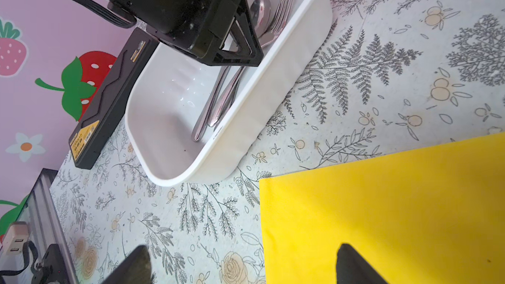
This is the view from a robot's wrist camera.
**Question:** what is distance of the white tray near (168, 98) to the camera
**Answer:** 33.1 cm

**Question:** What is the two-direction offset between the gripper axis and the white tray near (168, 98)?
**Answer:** Left by 9.7 cm, down by 3.8 cm

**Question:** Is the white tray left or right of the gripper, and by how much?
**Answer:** Left by 9.7 cm

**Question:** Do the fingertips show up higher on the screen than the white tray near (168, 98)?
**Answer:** No

